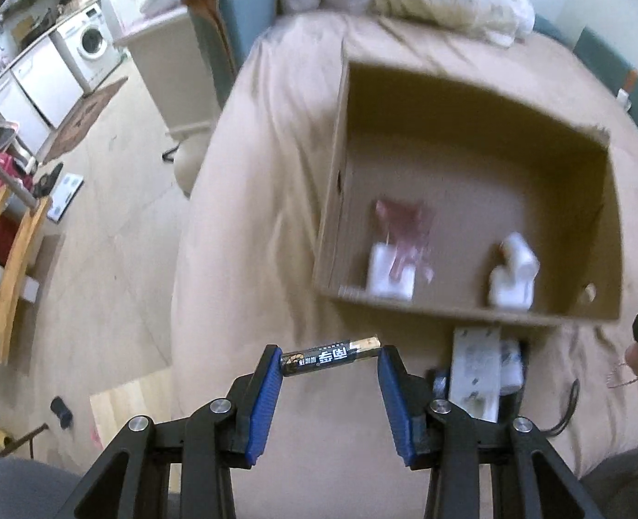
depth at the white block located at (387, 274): 9.4 inches.
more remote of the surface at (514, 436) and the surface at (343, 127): The surface at (343, 127).
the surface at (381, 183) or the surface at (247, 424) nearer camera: The surface at (247, 424).
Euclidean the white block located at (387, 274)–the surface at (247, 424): 7.4 inches.
